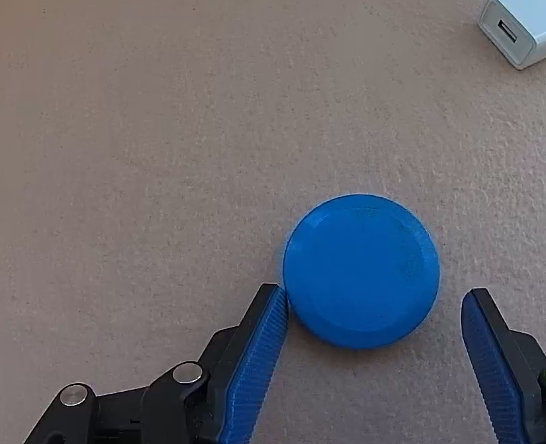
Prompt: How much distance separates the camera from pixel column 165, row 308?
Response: About 14.0 centimeters

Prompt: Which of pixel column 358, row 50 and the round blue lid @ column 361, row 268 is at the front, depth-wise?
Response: The round blue lid @ column 361, row 268

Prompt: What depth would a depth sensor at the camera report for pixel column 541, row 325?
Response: About 12.2 centimeters

